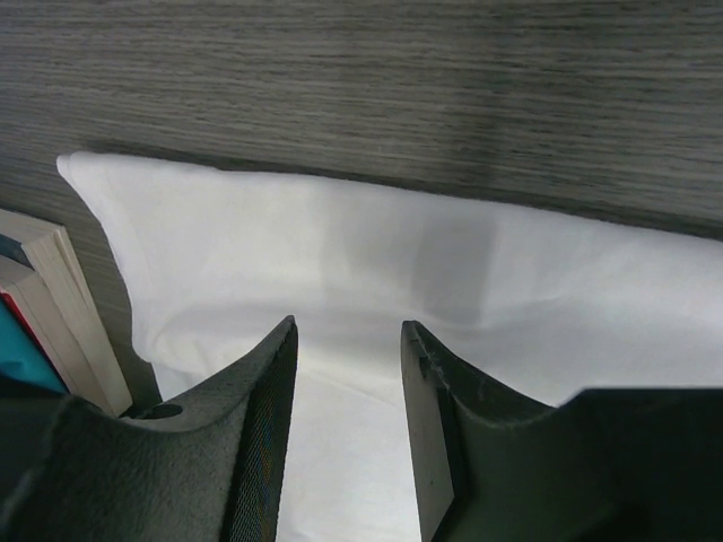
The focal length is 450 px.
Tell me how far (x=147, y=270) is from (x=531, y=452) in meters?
0.206

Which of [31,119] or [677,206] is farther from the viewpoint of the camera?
[31,119]

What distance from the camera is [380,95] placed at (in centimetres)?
13.3

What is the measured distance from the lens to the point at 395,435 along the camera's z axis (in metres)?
0.207

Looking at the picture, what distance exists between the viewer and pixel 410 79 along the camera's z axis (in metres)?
0.127

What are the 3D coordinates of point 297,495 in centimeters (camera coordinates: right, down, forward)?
(-4.1, 13.8, 27.5)

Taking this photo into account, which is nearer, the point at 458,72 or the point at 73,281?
the point at 458,72

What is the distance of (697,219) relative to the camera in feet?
0.374

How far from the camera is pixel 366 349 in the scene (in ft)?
0.618

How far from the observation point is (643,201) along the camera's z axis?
117 mm

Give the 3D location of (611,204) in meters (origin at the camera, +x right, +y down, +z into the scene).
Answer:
(0.069, -0.019, 0.121)

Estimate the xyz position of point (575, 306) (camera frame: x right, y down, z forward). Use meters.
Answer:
(0.067, 0.010, 0.139)

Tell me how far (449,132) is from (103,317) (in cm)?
24.6

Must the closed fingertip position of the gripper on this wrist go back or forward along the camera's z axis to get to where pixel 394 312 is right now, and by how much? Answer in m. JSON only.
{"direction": "forward", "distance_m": 0.023}

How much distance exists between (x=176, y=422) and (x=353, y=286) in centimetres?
11.4

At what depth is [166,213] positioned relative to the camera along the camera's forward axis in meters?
0.188

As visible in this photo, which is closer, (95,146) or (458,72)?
(458,72)

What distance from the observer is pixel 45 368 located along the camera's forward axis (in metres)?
0.247

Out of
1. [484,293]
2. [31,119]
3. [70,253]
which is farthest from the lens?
[70,253]

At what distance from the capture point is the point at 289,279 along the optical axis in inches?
7.33

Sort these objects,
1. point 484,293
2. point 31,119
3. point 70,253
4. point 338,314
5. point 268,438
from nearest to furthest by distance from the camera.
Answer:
1. point 268,438
2. point 484,293
3. point 338,314
4. point 31,119
5. point 70,253

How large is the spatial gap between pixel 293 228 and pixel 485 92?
85 millimetres

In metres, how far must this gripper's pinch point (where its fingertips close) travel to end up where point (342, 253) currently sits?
0.032

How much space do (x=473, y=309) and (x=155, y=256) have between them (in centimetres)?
14.6

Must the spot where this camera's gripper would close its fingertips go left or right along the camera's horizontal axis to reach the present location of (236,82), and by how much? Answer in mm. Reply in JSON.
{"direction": "left", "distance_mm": 40}

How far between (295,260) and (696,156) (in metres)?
0.133

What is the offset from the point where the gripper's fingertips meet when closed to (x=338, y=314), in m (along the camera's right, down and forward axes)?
(-0.007, -0.001, 0.036)
